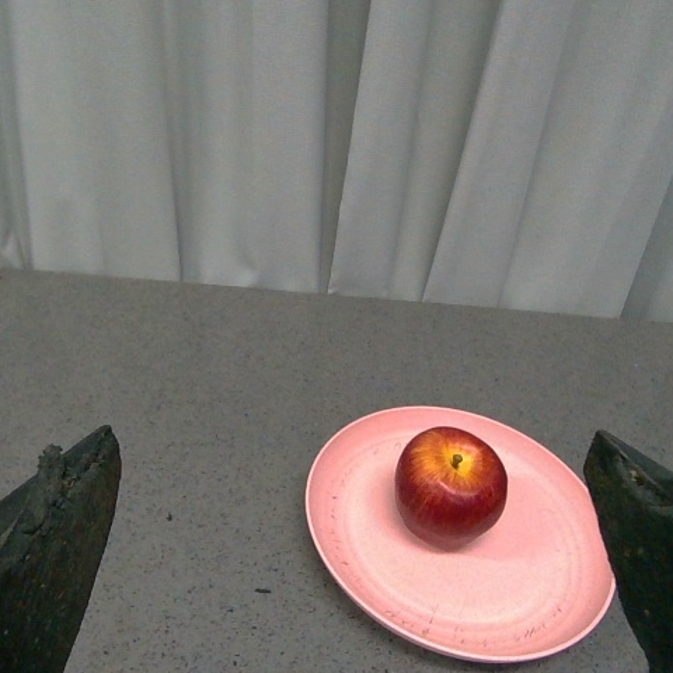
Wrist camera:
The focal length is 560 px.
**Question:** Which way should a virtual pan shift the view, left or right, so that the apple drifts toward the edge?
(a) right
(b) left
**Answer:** b

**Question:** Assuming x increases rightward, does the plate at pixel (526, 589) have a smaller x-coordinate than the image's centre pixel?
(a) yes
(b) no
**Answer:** b

